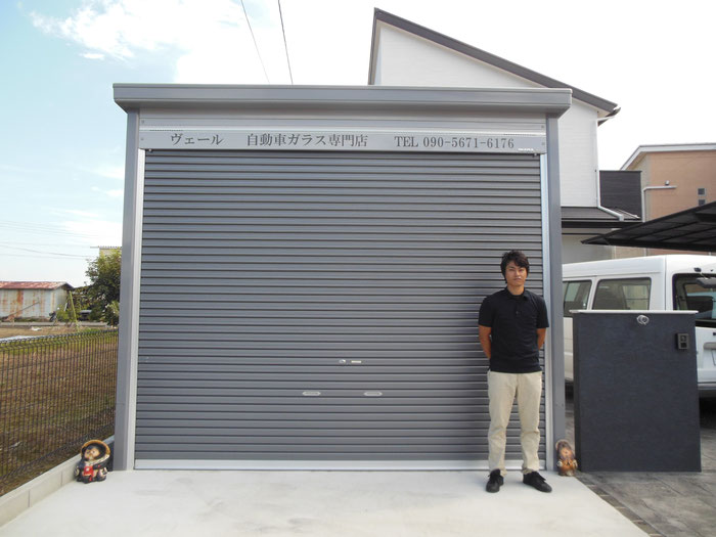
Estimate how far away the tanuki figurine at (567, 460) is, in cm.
409.8
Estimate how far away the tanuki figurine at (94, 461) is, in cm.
394.1
